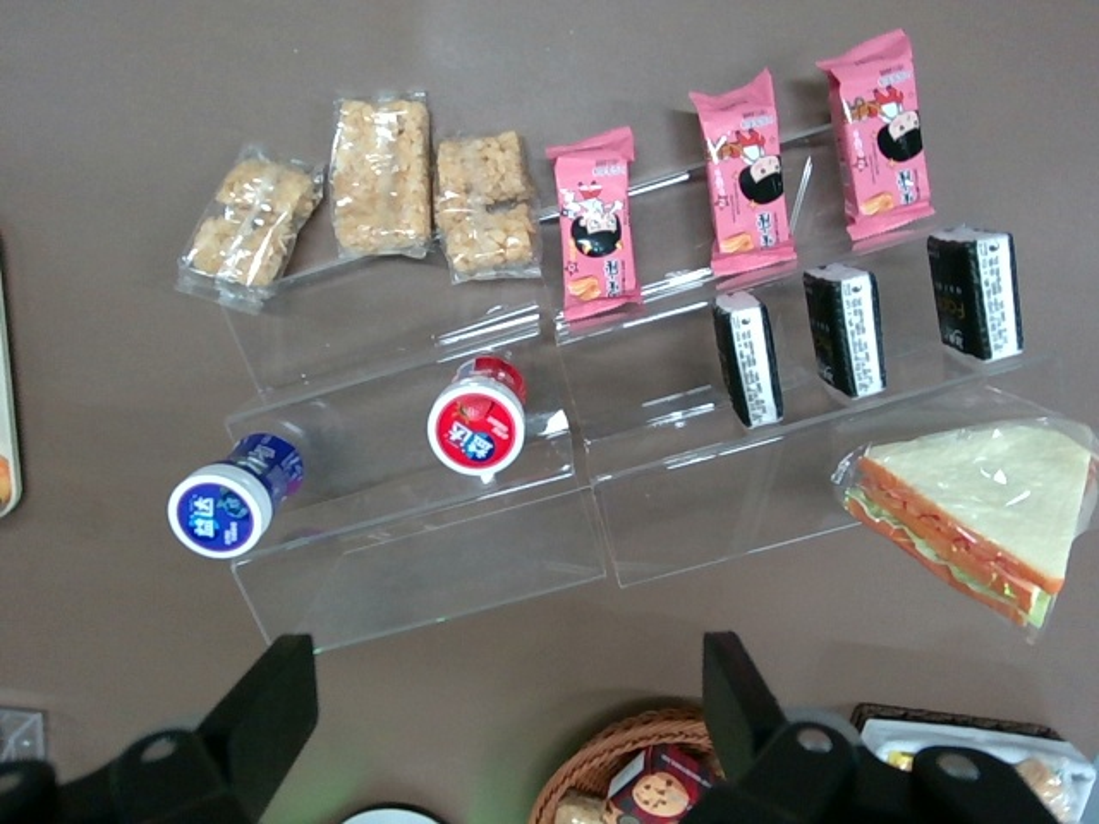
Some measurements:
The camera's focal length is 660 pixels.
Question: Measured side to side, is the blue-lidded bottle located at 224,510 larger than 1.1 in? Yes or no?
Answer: Yes.

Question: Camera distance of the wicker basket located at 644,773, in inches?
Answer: 22.1 in.

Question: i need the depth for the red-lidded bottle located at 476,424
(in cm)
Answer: 37.4 cm.

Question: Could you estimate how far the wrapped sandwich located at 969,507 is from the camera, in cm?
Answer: 33.8 cm.

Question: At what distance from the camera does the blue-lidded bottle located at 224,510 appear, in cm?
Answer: 38.7 cm.

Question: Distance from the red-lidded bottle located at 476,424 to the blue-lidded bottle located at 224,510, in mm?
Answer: 160 mm.

